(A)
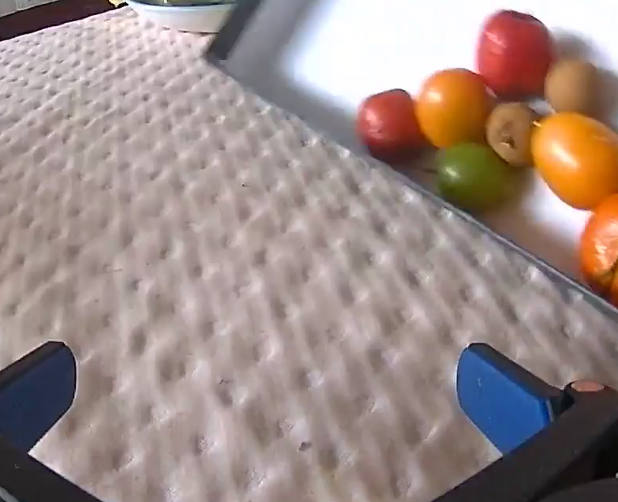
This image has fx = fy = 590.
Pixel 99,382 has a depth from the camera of 0.20 meters.
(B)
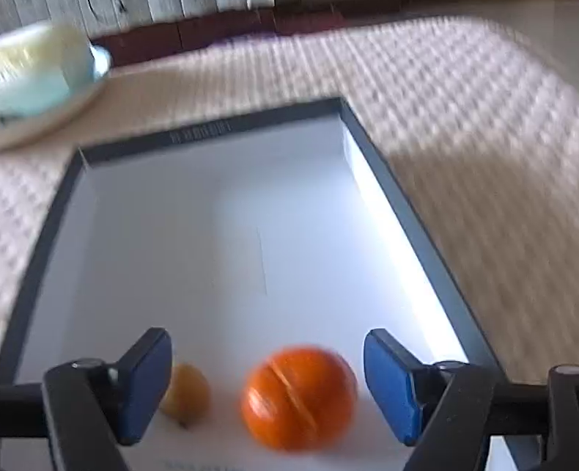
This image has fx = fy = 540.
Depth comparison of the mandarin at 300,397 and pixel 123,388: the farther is the mandarin at 300,397.
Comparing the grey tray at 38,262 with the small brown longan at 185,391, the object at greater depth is the grey tray.
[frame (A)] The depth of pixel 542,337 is 0.20 meters.
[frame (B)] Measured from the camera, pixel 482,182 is 0.31 meters away.
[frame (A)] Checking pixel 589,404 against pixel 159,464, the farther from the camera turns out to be pixel 159,464.
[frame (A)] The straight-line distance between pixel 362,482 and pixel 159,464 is 0.06 meters.
